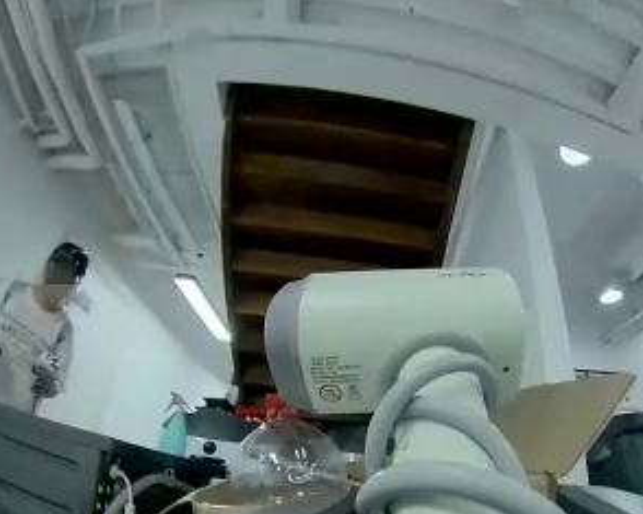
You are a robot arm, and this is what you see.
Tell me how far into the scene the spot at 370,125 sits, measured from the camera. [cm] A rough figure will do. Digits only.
174
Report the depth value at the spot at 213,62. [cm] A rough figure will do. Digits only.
158
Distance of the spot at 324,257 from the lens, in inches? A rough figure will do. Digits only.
81
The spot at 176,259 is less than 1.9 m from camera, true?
no
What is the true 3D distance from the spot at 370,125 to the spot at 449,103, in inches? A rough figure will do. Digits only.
17
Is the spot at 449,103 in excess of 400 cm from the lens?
no
